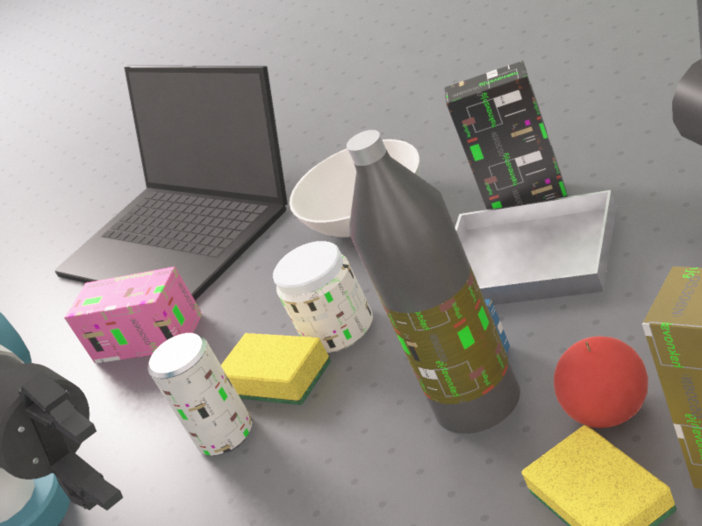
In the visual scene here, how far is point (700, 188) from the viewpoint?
1280 mm

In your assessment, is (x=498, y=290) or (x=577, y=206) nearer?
(x=498, y=290)

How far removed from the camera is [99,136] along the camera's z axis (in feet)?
6.78

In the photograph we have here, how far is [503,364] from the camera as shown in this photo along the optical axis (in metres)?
1.09

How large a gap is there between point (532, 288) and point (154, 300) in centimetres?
44.9

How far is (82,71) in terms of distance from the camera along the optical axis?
2.38 meters

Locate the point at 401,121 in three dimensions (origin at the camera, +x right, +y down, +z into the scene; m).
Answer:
(0.073, -0.204, 1.675)

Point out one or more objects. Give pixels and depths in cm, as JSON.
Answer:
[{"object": "box", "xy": [505, 138], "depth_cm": 130.9}, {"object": "laptop", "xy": [192, 176], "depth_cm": 170.4}]

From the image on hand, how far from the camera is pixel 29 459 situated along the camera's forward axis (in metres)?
0.90

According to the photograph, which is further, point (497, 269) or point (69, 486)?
point (497, 269)

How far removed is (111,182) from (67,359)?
1.530ft

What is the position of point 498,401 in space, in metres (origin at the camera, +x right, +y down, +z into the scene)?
(0.139, 0.130, 1.096)

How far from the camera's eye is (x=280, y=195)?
1583 mm

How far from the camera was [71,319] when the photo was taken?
1423mm

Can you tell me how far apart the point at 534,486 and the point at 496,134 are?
45.8 centimetres

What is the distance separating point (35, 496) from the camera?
1.23 metres

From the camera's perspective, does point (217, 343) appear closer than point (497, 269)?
No

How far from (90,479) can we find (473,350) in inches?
14.26
